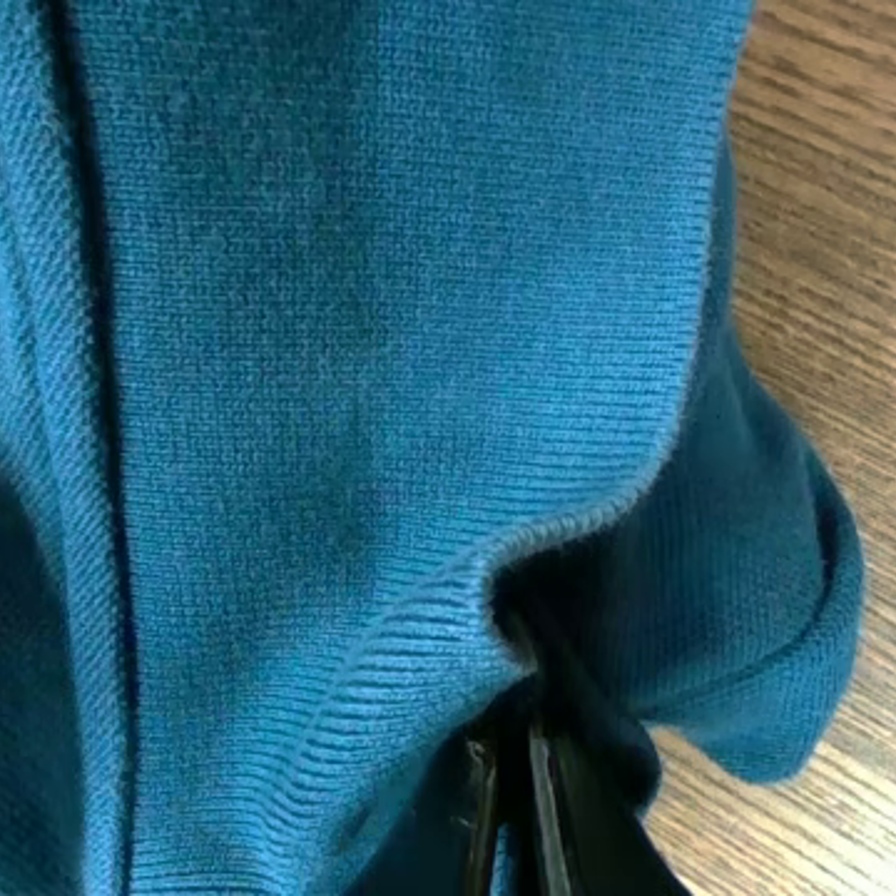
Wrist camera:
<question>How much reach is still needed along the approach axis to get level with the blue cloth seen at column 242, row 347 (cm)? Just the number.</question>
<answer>1.3</answer>
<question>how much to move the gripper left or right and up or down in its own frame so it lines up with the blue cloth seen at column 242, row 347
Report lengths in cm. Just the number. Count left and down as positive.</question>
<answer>(3.1, -4.4)</answer>
